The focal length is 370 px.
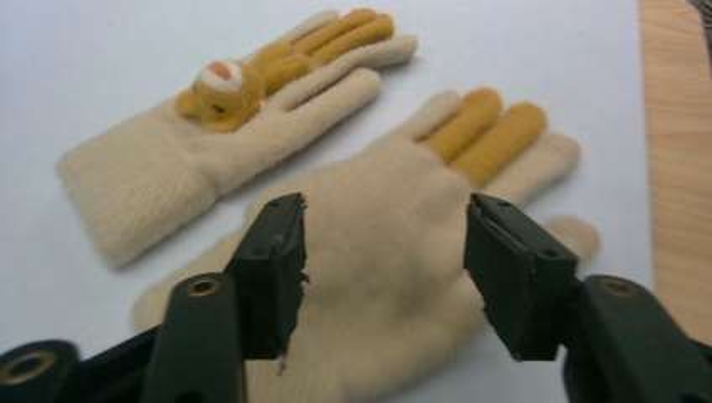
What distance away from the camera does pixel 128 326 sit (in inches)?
5.73

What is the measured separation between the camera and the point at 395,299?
0.138 meters

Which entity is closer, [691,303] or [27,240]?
[691,303]

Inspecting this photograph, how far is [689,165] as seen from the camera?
186 mm

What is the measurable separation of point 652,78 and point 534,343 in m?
0.235

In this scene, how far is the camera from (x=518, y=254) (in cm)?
7.2

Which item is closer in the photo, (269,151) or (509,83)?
(269,151)

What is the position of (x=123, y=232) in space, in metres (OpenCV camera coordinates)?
(-0.096, 0.013, 0.150)

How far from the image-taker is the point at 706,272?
0.155m

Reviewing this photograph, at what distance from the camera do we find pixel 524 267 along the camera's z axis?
2.75 inches

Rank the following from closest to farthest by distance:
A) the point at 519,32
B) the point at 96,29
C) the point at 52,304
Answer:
the point at 52,304
the point at 519,32
the point at 96,29

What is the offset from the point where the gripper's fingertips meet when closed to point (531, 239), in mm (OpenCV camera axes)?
(27, 1, -38)

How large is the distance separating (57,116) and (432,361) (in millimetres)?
252

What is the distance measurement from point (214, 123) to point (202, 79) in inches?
0.82

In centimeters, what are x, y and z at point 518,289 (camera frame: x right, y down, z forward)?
(3.2, 1.8, 7.3)

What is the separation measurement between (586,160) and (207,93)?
0.187m

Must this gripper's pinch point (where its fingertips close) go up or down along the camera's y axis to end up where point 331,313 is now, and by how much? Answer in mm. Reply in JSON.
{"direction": "down", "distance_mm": 35}

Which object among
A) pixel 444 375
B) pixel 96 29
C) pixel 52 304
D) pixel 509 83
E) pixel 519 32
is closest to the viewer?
pixel 444 375

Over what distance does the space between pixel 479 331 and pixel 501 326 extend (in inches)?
2.37

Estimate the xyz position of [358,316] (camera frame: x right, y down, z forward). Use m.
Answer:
(0.001, 0.043, 0.136)

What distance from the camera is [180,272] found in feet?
0.508

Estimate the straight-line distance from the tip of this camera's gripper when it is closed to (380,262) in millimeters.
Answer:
35

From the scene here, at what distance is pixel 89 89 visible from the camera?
23.3 centimetres

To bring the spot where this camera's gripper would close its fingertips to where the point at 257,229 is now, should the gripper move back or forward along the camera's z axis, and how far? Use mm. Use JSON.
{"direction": "back", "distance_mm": 32}

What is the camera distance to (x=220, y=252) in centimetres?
15.3

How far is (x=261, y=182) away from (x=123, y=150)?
6.5 cm

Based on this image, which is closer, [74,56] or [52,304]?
[52,304]
